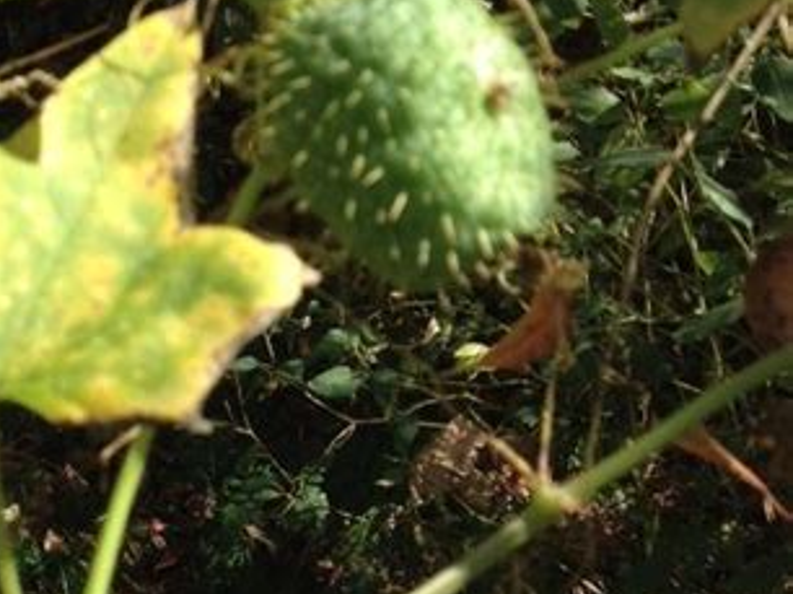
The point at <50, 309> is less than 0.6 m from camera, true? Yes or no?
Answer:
yes
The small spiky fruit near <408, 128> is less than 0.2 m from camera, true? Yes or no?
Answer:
no
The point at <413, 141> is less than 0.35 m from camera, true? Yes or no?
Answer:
no
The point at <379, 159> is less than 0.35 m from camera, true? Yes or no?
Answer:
no
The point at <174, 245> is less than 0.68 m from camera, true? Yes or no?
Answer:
yes
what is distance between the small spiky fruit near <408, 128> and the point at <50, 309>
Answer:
It's about 57 mm.
